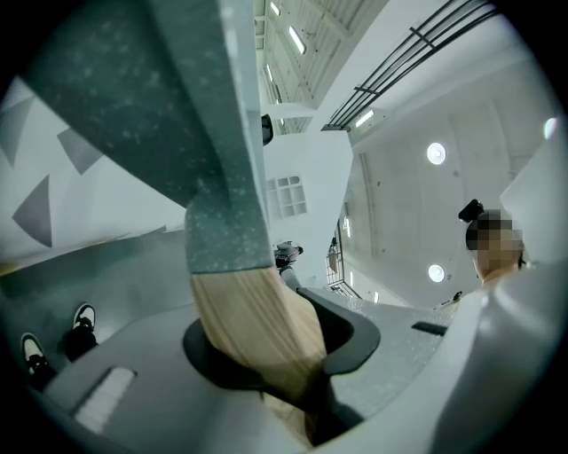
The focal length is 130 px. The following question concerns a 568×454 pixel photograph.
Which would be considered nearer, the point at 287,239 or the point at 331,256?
the point at 287,239

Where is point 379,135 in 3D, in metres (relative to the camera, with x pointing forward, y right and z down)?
(3.276, 3.069, -2.901)

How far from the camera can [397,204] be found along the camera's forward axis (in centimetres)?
370.9

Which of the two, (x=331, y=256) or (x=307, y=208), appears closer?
(x=307, y=208)

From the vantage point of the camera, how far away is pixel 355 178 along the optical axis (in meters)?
5.419

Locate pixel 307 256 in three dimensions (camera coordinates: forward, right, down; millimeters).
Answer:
(3353, 609, 809)

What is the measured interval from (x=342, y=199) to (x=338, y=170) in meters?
0.757

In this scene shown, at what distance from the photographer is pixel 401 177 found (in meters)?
3.282

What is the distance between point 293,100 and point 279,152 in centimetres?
175.3

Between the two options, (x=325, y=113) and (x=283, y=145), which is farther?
(x=283, y=145)

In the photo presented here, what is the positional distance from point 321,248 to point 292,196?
1.545m

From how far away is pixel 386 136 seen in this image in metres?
3.220

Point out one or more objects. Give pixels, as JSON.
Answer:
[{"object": "wooden handle", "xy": [258, 324]}, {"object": "pan", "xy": [178, 116]}]

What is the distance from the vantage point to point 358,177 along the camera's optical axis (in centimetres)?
528.1

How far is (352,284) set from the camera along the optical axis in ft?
20.537

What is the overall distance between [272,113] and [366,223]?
5.477 m

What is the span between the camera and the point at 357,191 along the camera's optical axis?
217.28 inches

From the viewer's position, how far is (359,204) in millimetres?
5555
